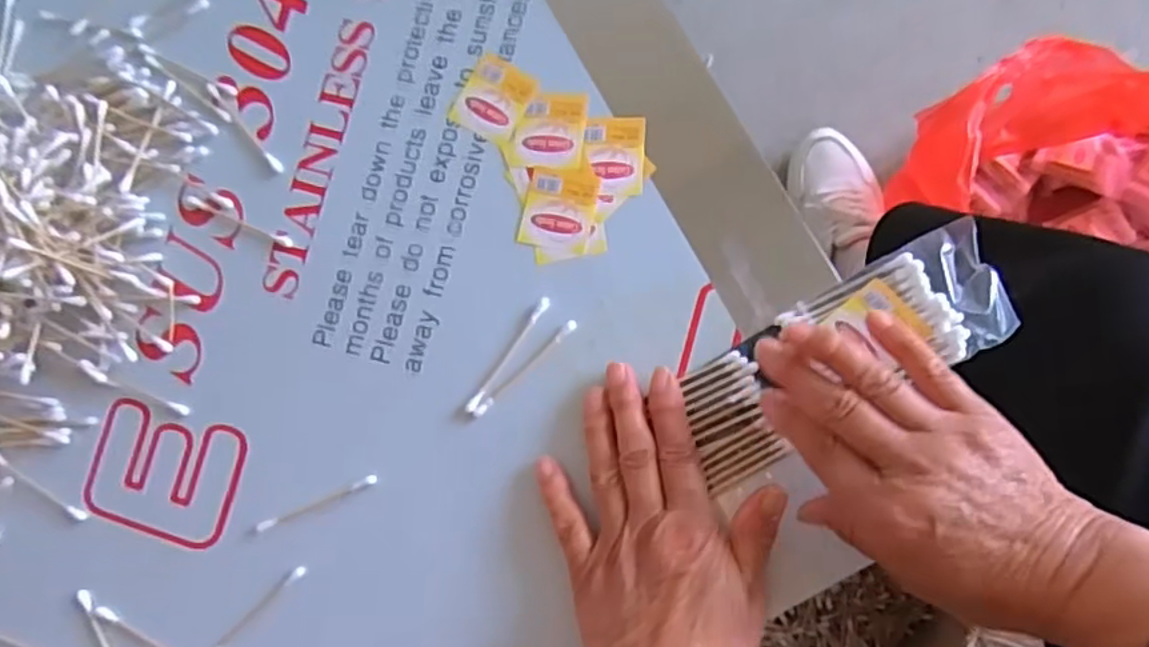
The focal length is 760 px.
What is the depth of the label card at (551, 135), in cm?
41.6
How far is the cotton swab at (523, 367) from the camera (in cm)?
40.3
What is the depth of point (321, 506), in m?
0.409
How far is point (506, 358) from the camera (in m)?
0.401
